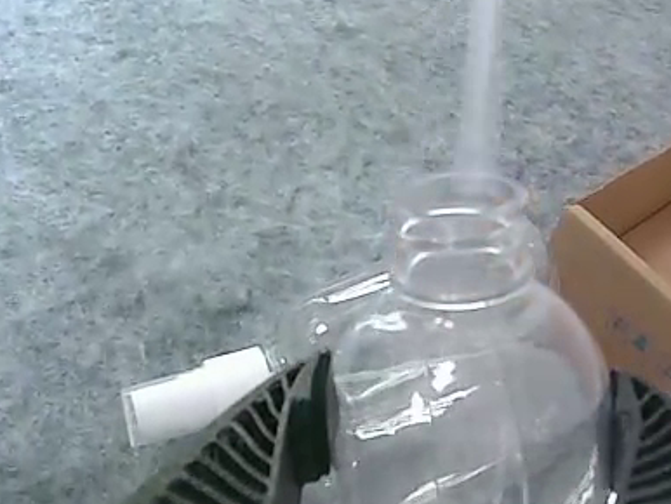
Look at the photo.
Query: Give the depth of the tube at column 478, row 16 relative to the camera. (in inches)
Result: 16.4 inches
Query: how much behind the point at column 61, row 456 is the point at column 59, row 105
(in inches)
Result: 3.7 inches
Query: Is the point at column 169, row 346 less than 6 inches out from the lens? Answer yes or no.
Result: No
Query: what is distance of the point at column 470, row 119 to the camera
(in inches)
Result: 14.2 inches
